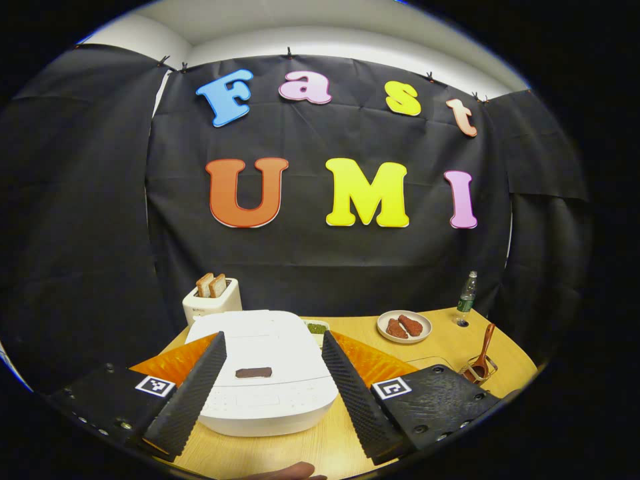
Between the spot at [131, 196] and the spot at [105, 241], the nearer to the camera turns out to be the spot at [105, 241].
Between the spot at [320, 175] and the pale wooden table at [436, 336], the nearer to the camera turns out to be the pale wooden table at [436, 336].
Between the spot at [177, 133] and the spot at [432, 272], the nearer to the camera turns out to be the spot at [177, 133].
